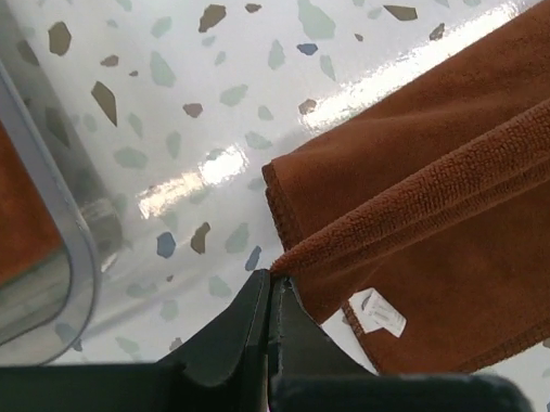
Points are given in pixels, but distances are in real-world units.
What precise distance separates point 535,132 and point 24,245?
0.25 metres

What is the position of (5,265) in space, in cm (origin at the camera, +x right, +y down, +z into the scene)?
(-15.2, 3.3, 24.4)

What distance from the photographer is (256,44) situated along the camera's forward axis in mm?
238

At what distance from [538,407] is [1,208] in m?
0.33

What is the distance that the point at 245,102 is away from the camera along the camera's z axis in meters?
0.24

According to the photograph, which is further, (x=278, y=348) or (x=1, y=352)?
(x=1, y=352)

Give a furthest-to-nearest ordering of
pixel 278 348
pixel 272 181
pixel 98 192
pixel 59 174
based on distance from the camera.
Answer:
1. pixel 98 192
2. pixel 272 181
3. pixel 59 174
4. pixel 278 348

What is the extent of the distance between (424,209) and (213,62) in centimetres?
15.8

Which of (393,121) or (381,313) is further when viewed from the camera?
(381,313)

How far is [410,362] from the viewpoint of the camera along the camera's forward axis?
0.24m

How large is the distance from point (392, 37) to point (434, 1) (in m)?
0.03

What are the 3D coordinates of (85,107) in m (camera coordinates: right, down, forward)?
(-0.112, -0.058, 0.254)

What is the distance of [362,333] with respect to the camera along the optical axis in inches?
9.59

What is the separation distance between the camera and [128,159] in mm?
254

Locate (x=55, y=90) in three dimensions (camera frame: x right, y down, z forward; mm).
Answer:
(-129, -68, 255)

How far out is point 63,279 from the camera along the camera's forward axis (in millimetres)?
268

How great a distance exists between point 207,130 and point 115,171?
6.2 centimetres

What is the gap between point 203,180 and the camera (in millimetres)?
250

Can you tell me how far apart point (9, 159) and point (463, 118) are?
9.38 inches

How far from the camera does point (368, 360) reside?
9.81 inches

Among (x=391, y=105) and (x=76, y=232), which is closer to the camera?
(x=76, y=232)

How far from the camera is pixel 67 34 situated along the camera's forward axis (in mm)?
251

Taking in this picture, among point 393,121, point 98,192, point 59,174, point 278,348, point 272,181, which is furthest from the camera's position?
point 98,192
